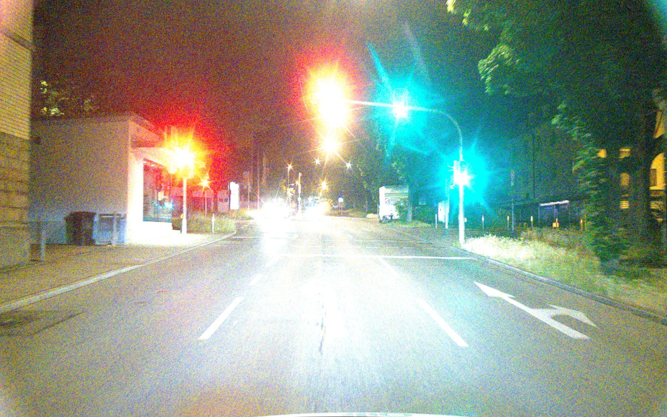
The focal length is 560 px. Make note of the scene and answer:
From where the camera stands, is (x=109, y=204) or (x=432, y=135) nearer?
(x=109, y=204)

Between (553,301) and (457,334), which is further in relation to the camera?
(553,301)

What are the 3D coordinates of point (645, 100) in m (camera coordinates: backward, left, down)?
(-11.47, -6.27, -2.03)

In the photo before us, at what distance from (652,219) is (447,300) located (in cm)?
1347

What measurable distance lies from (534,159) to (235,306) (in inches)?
1829

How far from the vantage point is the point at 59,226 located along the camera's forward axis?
1956 cm

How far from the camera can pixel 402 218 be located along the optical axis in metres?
42.6

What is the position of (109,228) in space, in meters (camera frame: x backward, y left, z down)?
(-18.86, 7.73, 0.74)

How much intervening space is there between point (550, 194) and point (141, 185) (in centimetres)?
3599

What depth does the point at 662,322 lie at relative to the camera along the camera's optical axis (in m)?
7.59

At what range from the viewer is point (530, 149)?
50949mm

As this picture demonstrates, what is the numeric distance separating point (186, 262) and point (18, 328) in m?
7.83

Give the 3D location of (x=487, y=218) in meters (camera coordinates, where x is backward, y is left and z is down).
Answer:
(-40.77, -10.77, 0.93)

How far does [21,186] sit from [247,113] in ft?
53.7

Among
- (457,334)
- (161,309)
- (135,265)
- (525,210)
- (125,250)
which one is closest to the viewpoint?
(457,334)

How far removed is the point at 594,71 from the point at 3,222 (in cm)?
1226

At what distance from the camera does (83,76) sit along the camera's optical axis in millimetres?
36221

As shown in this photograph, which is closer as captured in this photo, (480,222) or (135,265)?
(135,265)

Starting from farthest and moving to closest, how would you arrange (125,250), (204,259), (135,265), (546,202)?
(546,202) → (125,250) → (204,259) → (135,265)

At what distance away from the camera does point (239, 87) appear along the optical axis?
3083 cm

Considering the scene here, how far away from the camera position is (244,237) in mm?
25934

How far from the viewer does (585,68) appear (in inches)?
441

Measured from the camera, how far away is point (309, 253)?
17.5 meters
